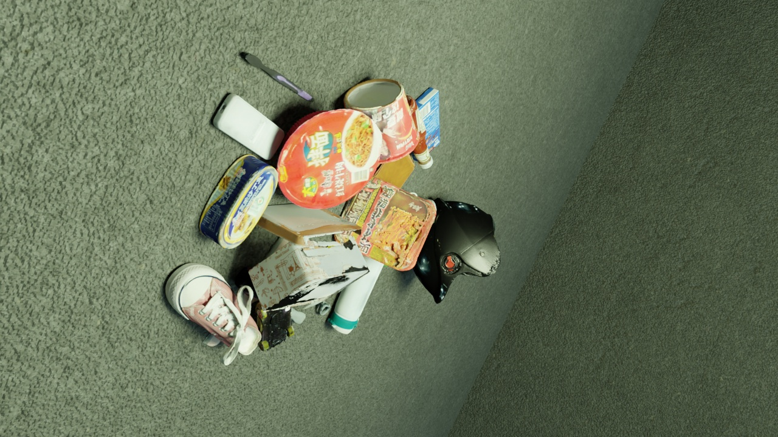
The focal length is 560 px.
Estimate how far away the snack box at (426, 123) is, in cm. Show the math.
Edges: (429, 87), (425, 168)
True size across the view ~ 18.6 cm
Size in the image = sqrt((429 - 425)**2 + (168 - 87)**2) = 81 px
Depth = focal length * true size / size in the image = 560 * 18.6 / 81 = 128.6 cm
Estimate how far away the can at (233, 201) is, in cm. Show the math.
Edges: (262, 160), (214, 241)
True size across the view ~ 14.7 cm
Size in the image = sqrt((262 - 214)**2 + (241 - 160)**2) = 94 px
Depth = focal length * true size / size in the image = 560 * 14.7 / 94 = 87.6 cm
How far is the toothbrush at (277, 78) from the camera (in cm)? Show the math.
Edges: (240, 52), (312, 100)
True size across the view ~ 13.3 cm
Size in the image = sqrt((312 - 240)**2 + (100 - 52)**2) = 87 px
Depth = focal length * true size / size in the image = 560 * 13.3 / 87 = 85.6 cm
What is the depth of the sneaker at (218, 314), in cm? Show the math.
Edges: (178, 266), (254, 349)
True size across the view ~ 18.7 cm
Size in the image = sqrt((254 - 178)**2 + (349 - 266)**2) = 113 px
Depth = focal length * true size / size in the image = 560 * 18.7 / 113 = 92.7 cm
